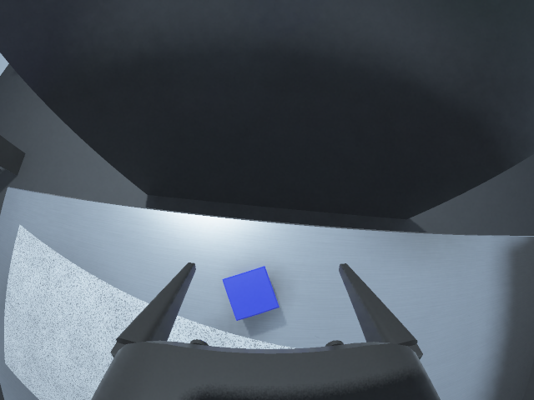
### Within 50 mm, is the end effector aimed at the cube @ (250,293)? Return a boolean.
false

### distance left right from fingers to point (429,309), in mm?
right by 233 mm

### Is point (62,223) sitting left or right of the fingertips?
left

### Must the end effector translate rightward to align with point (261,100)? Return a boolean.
false

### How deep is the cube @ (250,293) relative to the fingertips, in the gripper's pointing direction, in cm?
7.5 cm

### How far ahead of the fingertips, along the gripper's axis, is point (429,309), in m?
0.092 m

